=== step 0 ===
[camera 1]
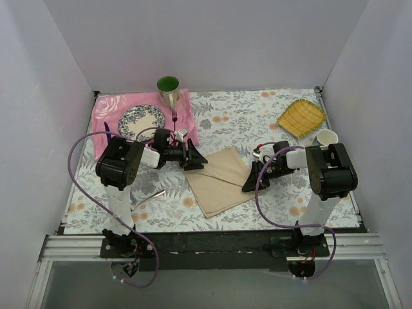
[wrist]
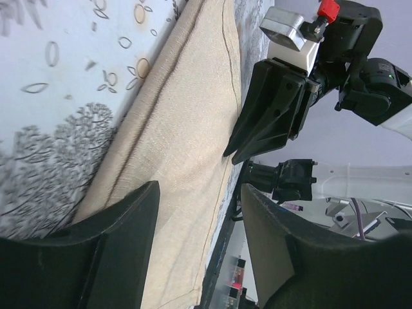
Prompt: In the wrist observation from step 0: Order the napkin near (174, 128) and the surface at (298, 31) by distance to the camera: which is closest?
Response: napkin near (174, 128)

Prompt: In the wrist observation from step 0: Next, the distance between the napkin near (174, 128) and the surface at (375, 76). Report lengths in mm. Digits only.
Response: 303

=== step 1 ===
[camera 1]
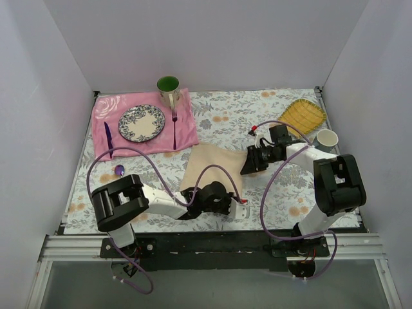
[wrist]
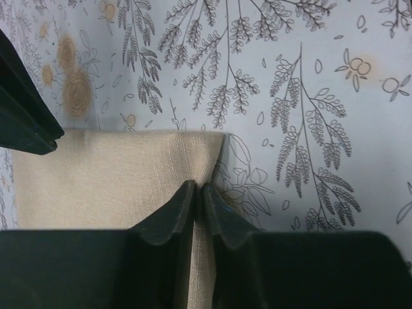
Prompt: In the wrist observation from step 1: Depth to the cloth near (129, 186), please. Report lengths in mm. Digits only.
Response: 182

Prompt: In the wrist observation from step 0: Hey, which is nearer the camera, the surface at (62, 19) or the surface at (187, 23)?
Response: surface at (62, 19)

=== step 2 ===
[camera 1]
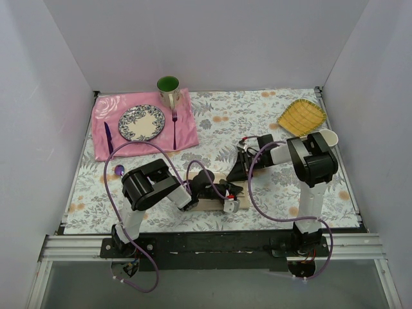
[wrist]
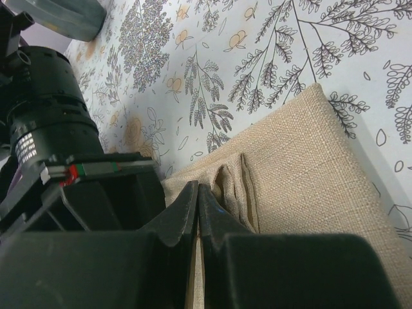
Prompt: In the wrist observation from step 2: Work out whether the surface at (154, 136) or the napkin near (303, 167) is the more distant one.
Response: surface at (154, 136)

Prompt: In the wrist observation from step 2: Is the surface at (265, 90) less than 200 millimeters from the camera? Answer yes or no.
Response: yes

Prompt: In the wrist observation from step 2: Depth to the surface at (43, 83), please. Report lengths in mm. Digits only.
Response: 181

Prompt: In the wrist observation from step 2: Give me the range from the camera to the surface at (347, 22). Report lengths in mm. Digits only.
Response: 122

